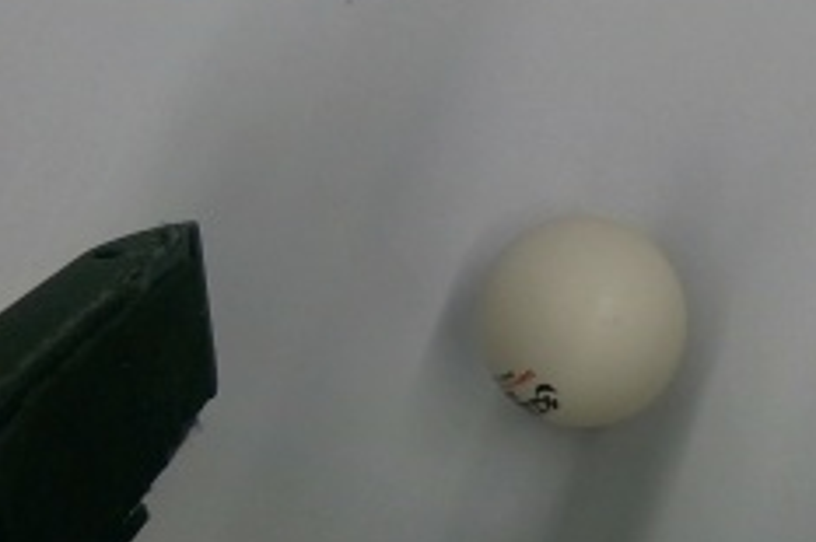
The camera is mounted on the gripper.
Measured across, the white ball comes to 4 cm.
